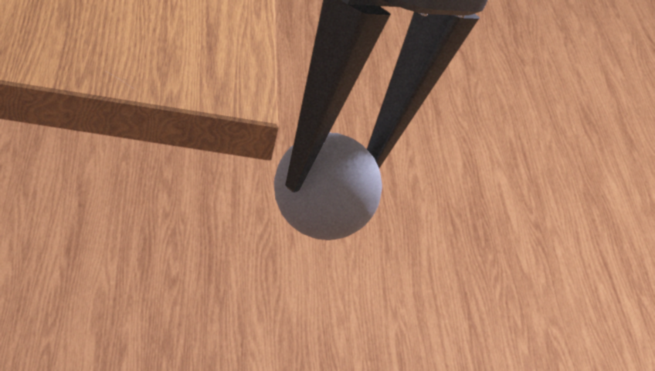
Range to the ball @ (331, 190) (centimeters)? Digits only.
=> 81
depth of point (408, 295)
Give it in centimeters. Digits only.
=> 226
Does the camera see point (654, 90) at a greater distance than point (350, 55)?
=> Yes.
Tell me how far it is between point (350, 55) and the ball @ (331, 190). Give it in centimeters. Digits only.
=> 8
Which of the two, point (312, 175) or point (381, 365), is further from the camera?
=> point (381, 365)
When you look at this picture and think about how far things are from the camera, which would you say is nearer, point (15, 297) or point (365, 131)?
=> point (15, 297)
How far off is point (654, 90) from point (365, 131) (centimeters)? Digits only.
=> 68
